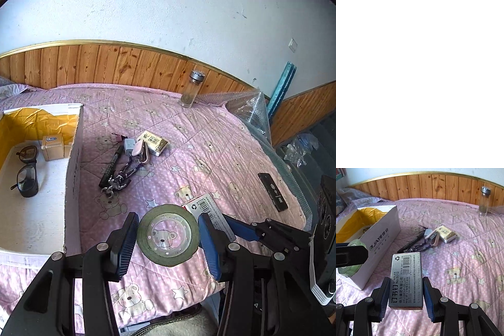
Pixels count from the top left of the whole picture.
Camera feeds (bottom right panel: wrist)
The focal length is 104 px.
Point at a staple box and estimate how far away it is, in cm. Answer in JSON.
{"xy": [406, 279], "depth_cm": 11.2}
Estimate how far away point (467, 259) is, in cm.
29.8
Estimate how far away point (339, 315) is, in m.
0.05
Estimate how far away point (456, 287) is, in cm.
24.3
